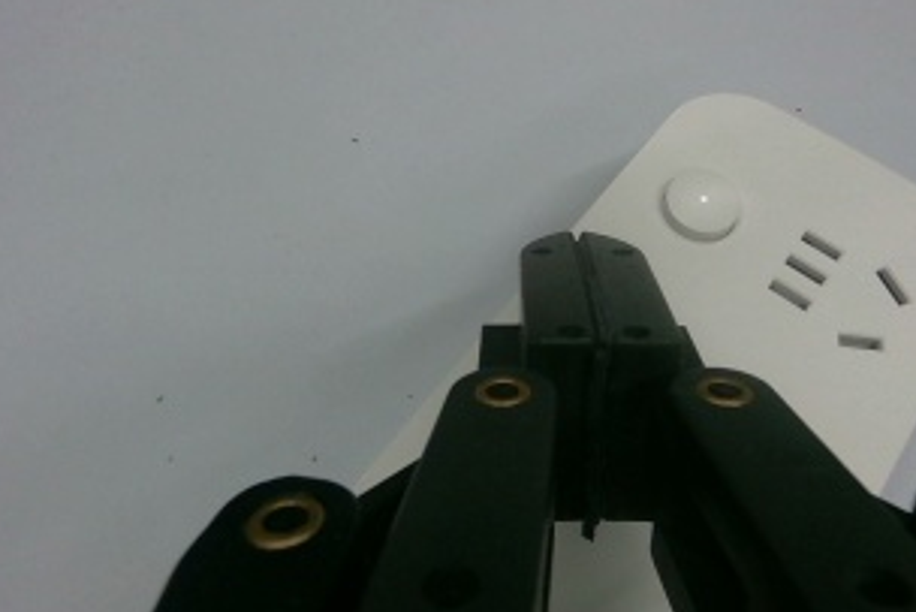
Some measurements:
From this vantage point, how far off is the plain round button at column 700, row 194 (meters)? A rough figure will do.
0.13

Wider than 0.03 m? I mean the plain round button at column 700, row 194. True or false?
False.

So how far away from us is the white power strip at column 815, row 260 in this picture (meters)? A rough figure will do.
0.12

